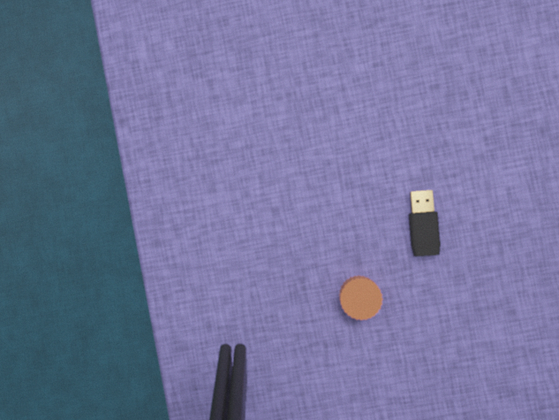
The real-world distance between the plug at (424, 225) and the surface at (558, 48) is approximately 12.4 centimetres.
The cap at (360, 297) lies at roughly 26.5 centimetres from the camera.
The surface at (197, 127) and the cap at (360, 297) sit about 13.6 centimetres from each other.
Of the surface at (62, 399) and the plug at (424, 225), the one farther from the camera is the surface at (62, 399).
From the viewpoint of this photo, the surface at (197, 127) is 28.7 centimetres away.
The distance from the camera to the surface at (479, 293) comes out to 27.4 centimetres.
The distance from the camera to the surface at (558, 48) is 27.4 centimetres.
